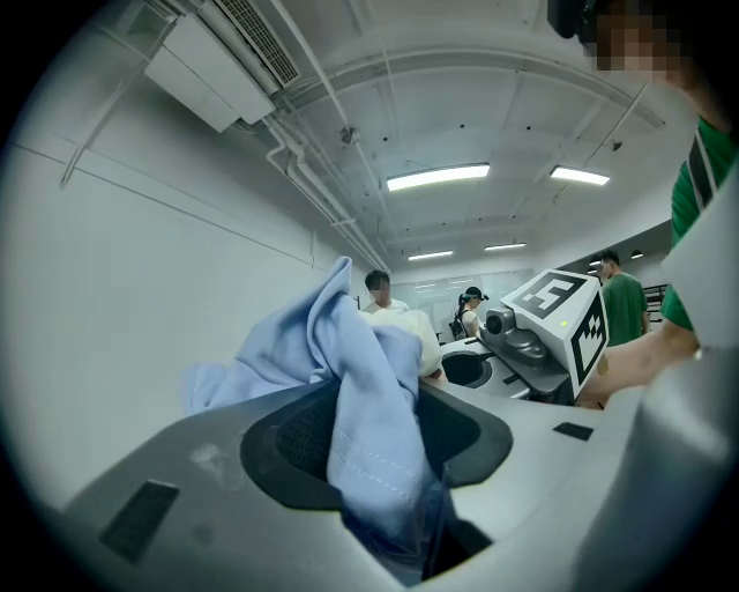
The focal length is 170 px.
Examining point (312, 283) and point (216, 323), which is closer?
point (216, 323)

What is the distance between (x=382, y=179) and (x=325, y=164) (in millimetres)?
1288

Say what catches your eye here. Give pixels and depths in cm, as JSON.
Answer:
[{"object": "light blue garment", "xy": [346, 369], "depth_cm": 8.3}]

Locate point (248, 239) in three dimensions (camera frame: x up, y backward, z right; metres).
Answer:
(0.528, -1.411, -1.166)

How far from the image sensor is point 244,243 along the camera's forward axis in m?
1.364

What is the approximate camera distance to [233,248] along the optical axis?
1251mm

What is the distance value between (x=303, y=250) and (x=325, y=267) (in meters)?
0.563

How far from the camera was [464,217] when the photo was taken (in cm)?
417.7

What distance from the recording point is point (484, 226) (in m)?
4.325

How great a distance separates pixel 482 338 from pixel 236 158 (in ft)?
7.342

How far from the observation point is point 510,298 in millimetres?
153

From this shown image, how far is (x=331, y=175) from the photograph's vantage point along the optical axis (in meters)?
1.949

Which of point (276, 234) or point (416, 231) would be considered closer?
point (276, 234)

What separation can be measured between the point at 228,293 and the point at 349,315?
1.577m

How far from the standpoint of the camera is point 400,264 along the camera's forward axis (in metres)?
5.509

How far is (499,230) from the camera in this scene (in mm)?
4459

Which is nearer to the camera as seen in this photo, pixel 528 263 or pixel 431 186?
pixel 431 186

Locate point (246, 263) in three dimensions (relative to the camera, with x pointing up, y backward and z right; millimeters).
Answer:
(297, -1377, -1144)
